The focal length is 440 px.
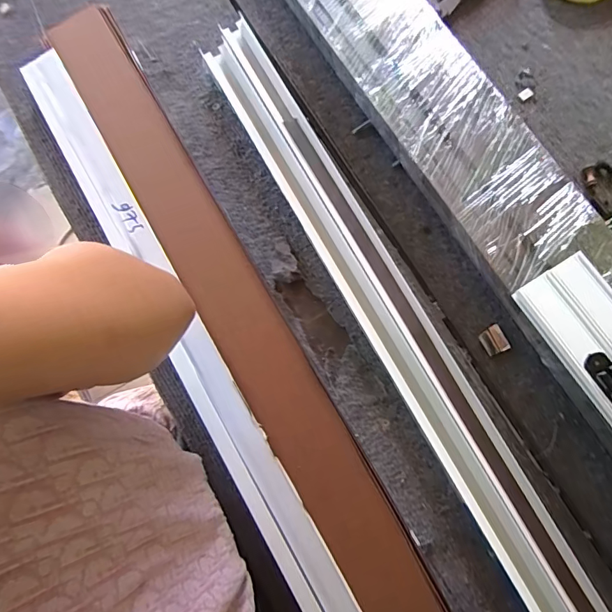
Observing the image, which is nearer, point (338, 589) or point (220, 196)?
point (338, 589)

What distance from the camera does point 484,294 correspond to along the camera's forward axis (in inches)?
15.22

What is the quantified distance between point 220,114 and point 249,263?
17.1 cm

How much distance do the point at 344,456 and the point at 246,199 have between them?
260mm

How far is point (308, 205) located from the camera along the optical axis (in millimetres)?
426

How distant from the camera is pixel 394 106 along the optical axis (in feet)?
1.293

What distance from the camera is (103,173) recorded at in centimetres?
44.6

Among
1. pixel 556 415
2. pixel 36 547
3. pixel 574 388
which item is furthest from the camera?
pixel 556 415

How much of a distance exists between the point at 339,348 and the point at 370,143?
202 millimetres

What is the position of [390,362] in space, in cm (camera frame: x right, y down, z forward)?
(7.6, 5.1, 38.2)

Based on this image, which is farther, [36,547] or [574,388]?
[574,388]

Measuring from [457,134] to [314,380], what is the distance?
241 mm

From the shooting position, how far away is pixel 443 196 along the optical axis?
1.195ft

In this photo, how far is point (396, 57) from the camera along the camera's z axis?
0.405 m

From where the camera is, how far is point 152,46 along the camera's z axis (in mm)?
502

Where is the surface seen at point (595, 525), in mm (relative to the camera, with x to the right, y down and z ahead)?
(240, 181, 334)

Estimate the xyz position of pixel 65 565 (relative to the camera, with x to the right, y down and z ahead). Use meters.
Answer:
(-0.114, 0.125, 0.208)

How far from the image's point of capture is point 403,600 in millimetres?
329

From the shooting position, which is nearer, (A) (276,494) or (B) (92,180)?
(A) (276,494)

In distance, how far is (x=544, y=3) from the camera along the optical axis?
44.9cm

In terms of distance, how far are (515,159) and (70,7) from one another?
501mm

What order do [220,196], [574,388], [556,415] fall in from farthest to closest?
[220,196], [556,415], [574,388]

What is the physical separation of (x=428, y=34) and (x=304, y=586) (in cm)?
49.2
